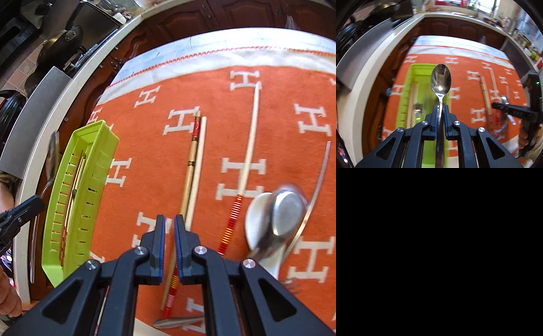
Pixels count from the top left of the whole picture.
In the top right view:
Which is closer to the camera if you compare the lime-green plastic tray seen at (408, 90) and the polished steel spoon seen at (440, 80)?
the polished steel spoon
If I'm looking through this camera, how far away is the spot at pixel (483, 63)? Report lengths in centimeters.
~33 centimeters
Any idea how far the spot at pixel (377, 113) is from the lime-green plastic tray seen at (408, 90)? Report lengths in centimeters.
~18 centimeters
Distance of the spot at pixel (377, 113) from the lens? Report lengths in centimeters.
~23 centimeters
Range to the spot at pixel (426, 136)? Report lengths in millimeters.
~66 millimeters
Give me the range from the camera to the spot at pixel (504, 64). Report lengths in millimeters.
~353 millimeters
